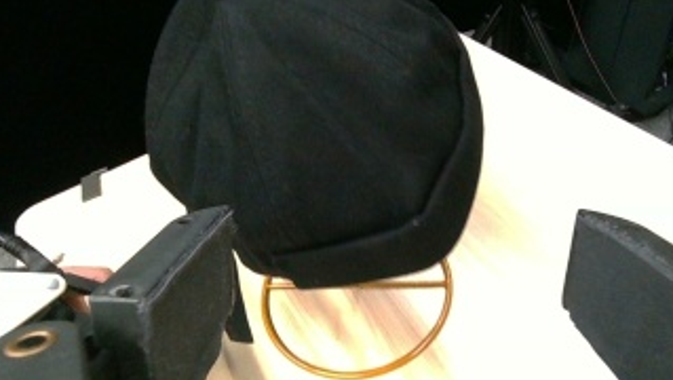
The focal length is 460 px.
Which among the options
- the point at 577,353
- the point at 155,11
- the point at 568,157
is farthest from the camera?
the point at 155,11

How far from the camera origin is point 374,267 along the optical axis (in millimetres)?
192

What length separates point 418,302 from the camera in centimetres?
35.9

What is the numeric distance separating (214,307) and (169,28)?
6.55 inches

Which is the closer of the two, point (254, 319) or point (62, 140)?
point (254, 319)

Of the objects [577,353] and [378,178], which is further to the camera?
[577,353]

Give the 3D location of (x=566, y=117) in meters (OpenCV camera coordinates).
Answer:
(0.241, -0.076, 0.471)

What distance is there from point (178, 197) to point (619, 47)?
4.807 ft

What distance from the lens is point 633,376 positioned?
7.7cm

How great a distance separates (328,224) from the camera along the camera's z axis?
0.185 metres

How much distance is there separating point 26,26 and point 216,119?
3.316ft

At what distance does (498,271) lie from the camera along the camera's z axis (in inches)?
14.34

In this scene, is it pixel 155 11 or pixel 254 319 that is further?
pixel 155 11

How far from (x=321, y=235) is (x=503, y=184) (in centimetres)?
29.0

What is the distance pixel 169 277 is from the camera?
7.1cm

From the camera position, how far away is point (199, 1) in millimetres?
196

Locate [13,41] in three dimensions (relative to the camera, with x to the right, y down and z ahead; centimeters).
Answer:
(-66.1, -30.5, 96.6)

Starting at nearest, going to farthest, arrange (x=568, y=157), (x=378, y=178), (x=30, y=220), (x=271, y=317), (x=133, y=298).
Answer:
1. (x=133, y=298)
2. (x=378, y=178)
3. (x=271, y=317)
4. (x=568, y=157)
5. (x=30, y=220)

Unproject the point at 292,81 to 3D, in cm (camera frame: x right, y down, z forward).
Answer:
(-1.7, -4.2, 18.0)

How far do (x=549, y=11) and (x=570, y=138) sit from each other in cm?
118.8

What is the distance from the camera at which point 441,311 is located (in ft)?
1.143

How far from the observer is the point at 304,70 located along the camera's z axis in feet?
0.593

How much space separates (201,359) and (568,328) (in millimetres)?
314
